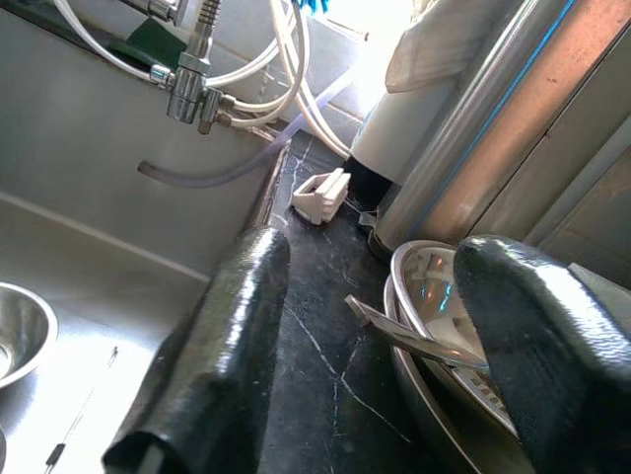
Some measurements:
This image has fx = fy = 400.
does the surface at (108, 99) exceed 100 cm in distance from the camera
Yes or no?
no

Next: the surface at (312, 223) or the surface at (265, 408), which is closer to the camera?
surface at (265, 408)

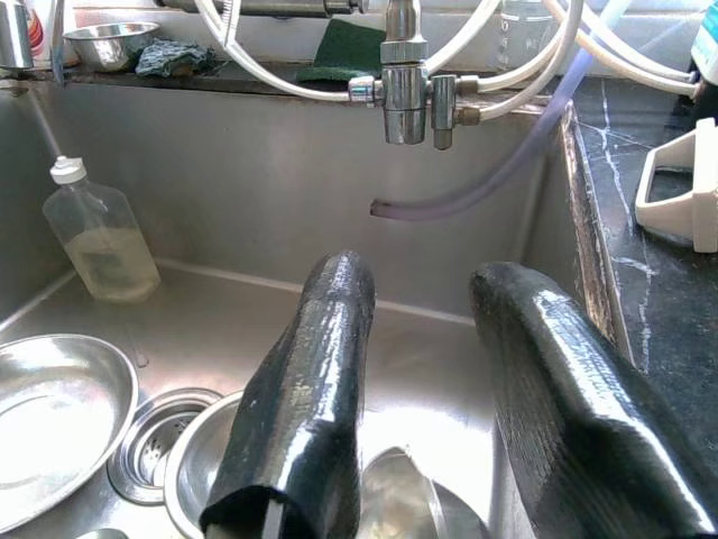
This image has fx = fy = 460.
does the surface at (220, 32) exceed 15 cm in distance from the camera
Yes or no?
yes

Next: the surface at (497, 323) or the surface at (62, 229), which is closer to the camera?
surface at (497, 323)

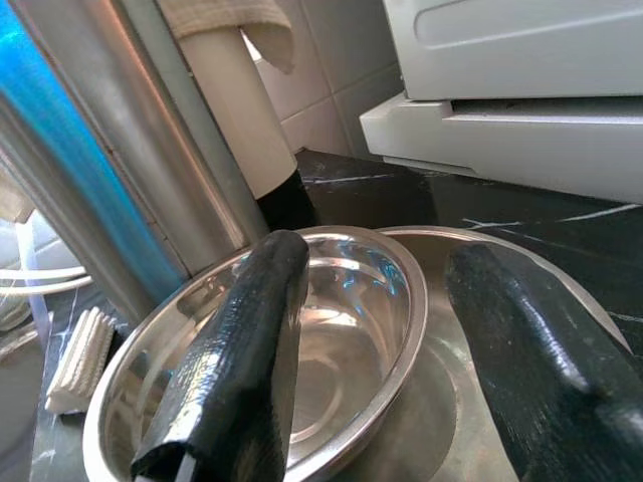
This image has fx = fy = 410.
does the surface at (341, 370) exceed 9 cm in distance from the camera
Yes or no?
yes

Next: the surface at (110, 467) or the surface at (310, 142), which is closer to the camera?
surface at (110, 467)

